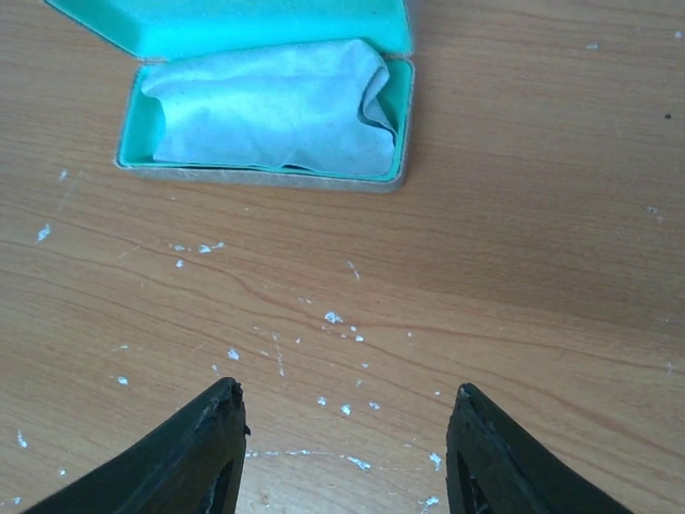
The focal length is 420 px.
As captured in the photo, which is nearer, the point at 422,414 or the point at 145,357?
the point at 422,414

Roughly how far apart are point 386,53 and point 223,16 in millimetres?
80

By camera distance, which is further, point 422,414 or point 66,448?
point 66,448

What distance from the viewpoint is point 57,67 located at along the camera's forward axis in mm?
278

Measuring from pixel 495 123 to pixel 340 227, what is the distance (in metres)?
0.091

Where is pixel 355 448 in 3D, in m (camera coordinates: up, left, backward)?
(-0.090, -0.006, -0.194)

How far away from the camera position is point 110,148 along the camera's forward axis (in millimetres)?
256

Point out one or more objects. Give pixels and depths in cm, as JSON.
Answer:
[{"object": "light blue cloth", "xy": [268, 107], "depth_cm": 22.1}]

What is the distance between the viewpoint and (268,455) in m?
0.203

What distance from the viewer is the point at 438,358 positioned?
0.193 metres

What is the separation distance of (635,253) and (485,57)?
118mm

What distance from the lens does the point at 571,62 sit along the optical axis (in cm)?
20.1

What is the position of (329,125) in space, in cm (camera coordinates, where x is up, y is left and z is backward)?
(6.6, 0.7, -21.3)

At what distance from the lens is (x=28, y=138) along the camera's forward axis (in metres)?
0.273

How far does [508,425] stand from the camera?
0.072 metres

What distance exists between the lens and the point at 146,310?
0.232m

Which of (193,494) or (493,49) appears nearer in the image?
(193,494)

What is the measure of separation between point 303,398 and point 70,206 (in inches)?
7.36
